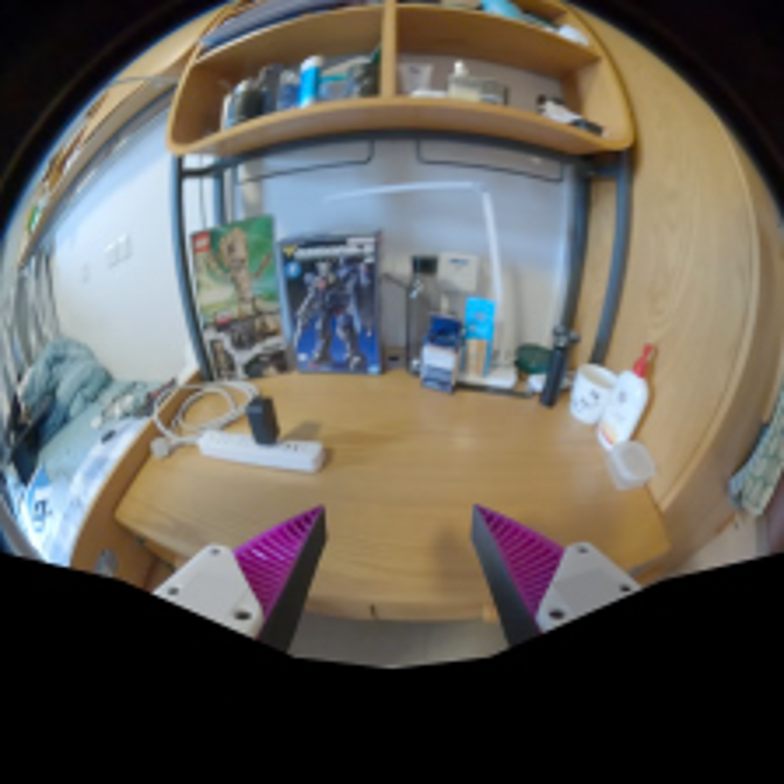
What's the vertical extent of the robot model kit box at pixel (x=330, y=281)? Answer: 11.3 in.
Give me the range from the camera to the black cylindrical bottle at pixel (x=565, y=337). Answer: 18.9 in.
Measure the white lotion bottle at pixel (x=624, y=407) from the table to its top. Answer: 6.6 in.
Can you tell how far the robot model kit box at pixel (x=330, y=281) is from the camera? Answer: 21.5 in.
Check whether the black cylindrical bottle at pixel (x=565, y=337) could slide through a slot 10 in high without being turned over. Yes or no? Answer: Yes.
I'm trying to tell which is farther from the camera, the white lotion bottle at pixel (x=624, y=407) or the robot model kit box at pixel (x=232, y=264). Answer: The robot model kit box.
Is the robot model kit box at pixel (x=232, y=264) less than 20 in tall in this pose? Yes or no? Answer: Yes.
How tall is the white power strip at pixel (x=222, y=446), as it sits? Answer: 1.1 in.
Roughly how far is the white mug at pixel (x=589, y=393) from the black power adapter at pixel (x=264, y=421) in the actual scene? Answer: 22.1 in.
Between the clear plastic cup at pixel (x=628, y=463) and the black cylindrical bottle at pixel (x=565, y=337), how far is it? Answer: 9.8 in.
